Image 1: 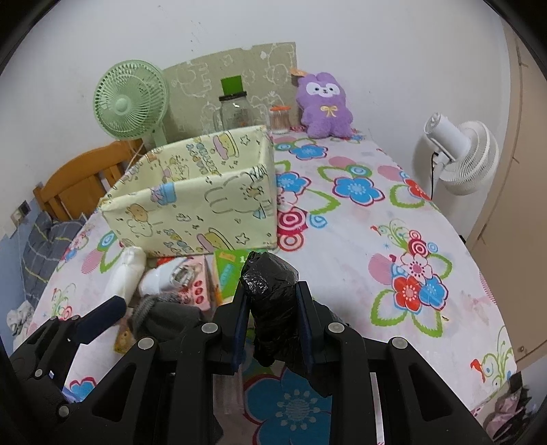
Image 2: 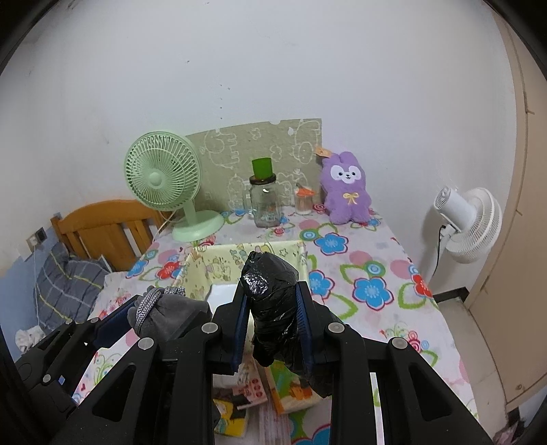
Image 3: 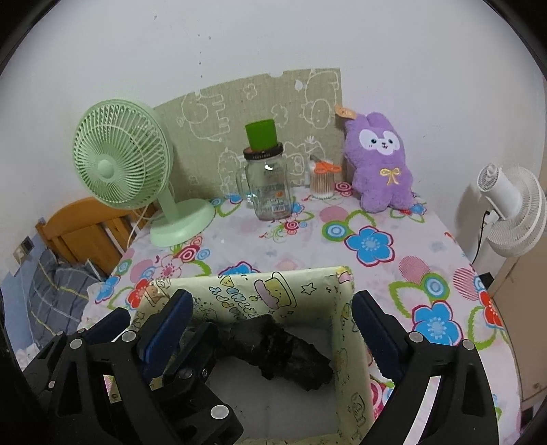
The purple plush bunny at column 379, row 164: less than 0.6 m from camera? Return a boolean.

true

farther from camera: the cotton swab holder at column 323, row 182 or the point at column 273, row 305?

the cotton swab holder at column 323, row 182

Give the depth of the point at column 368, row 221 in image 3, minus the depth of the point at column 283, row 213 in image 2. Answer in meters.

-0.298 m

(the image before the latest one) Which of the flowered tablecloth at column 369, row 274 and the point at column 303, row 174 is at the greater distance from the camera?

the point at column 303, row 174

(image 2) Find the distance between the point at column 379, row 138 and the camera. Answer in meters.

0.566 m

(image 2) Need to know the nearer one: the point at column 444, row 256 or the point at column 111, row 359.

the point at column 111, row 359

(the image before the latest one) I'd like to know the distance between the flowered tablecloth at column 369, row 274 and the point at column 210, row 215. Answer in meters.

0.499 m

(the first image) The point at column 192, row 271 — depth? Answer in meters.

0.189 m

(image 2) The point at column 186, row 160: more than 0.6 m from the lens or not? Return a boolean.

false

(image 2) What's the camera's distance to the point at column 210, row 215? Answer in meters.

0.658 m

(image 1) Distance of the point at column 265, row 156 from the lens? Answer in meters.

0.189 m

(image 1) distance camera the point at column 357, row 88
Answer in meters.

0.501 m

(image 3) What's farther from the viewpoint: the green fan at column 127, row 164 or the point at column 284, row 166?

the point at column 284, row 166

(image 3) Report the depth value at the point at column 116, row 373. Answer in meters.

0.045 m

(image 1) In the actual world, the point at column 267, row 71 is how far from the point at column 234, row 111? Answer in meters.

0.196 m

